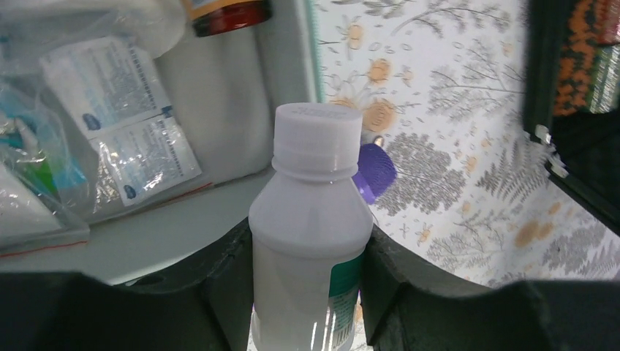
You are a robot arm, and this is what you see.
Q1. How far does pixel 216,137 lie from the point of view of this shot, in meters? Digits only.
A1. 0.230

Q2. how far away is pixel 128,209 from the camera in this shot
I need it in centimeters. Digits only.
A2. 21.3

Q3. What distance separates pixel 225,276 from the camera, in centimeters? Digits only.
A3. 8.2

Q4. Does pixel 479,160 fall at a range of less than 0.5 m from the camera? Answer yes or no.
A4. Yes.

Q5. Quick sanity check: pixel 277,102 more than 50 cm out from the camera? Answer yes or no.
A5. No.

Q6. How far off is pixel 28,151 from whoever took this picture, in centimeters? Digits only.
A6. 16.6

